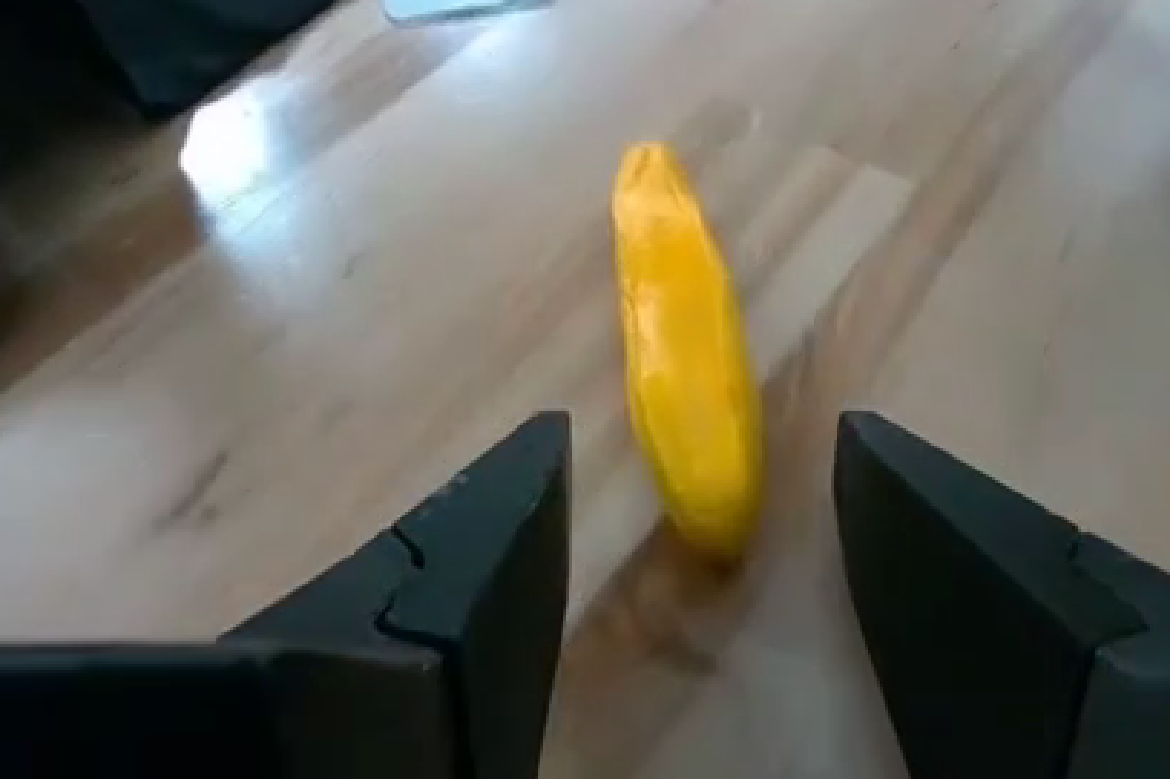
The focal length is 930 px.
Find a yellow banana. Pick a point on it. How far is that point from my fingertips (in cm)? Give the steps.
Where the fingertips would meet: at (722, 461), depth ≈ 11.0 cm
Yellow banana: at (691, 386), depth ≈ 11.1 cm
Ahead = object depth − fingertip depth = 11.1 − 11.0 = 0.1 cm
Right of the fingertips ≈ -0.3 cm
Down from the fingertips ≈ -0.9 cm
Straight-line distance = √(ahead² + right² + down²) = √(0.1² + (-0.3)² + (-0.9)²) = 1.0 cm
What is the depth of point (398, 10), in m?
0.187
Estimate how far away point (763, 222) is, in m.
0.146
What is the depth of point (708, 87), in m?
0.168
